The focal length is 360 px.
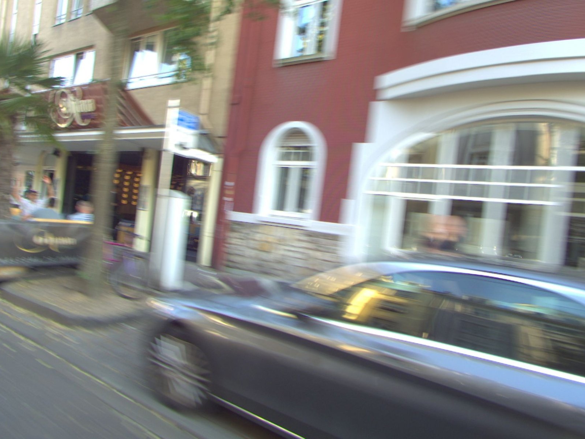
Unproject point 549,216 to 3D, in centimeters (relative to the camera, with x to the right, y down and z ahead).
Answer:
(466, -5, 673)

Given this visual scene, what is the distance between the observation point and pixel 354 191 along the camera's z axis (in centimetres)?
731

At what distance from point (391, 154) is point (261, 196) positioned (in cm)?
304

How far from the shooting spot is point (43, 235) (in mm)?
5738

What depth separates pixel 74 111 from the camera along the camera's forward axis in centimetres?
995

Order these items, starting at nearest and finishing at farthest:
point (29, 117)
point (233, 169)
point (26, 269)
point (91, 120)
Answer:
point (26, 269) < point (29, 117) < point (233, 169) < point (91, 120)

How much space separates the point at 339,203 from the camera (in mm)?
7445

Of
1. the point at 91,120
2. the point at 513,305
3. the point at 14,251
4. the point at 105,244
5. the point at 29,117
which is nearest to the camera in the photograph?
the point at 513,305

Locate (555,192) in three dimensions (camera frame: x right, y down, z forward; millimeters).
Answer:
(4483, -437, 6333)

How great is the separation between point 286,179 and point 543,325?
6.78 meters

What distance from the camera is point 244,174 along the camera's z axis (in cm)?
866

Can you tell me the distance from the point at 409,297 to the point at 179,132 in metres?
4.70

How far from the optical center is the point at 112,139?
504 centimetres

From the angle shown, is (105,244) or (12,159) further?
(12,159)

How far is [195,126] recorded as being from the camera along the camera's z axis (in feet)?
21.3

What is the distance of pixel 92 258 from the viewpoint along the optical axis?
16.5ft

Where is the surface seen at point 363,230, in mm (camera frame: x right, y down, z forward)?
(1394, 214, 7169)

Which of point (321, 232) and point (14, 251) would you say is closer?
point (14, 251)

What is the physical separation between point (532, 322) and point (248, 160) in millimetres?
6831

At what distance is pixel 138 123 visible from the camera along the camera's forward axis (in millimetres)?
10348

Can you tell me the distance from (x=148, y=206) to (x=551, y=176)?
9.62 meters

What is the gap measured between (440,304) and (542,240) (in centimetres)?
493

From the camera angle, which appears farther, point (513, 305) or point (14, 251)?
point (14, 251)
